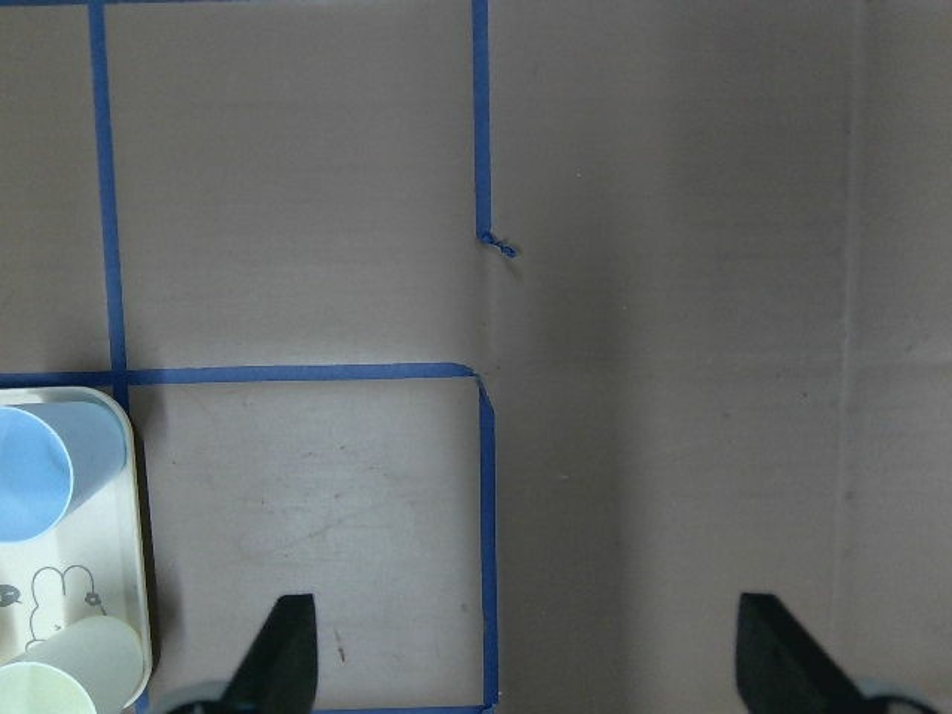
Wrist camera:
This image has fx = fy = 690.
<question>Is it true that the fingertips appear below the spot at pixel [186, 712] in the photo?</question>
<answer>No</answer>
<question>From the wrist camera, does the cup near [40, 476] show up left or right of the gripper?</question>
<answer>Left</answer>
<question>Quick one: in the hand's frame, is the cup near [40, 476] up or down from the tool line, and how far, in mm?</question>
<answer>48mm down</answer>
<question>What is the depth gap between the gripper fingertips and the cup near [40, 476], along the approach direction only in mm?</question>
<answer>271mm</answer>
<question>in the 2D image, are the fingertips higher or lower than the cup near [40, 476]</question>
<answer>Lower</answer>
